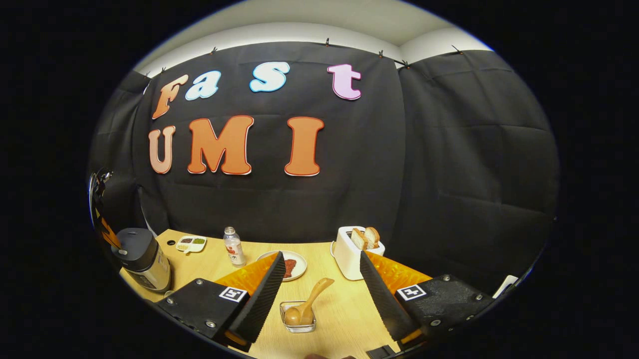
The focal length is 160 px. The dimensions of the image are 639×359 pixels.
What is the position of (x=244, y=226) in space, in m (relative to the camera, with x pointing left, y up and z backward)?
(0.393, -0.255, -0.726)

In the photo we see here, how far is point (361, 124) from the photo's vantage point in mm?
734

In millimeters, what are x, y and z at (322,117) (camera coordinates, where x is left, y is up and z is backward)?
(-6, 349, -692)

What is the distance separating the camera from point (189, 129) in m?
0.563

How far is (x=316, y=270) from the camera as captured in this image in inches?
20.91

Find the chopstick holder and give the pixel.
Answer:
(298, 317)

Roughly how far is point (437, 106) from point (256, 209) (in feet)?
3.596

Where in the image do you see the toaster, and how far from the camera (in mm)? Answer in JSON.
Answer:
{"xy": [353, 252], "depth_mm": 450}

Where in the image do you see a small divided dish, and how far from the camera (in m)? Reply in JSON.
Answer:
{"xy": [191, 243], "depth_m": 0.541}

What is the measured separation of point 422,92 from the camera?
0.622m

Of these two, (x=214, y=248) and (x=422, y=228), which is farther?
(x=422, y=228)

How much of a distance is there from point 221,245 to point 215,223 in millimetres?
148

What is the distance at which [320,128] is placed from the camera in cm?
70.1

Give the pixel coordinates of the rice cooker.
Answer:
(142, 258)

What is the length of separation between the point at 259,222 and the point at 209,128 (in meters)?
0.588

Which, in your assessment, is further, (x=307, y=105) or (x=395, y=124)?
(x=395, y=124)

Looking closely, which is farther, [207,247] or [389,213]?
[389,213]

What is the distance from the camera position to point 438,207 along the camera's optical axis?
0.595 metres

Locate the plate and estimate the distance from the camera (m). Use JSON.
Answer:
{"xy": [294, 263], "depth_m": 0.552}

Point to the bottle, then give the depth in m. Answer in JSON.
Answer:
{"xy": [233, 247], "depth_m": 0.468}

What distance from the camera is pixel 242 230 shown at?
2.386 ft

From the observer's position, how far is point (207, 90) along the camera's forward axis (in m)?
0.536

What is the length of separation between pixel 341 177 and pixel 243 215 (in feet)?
1.749
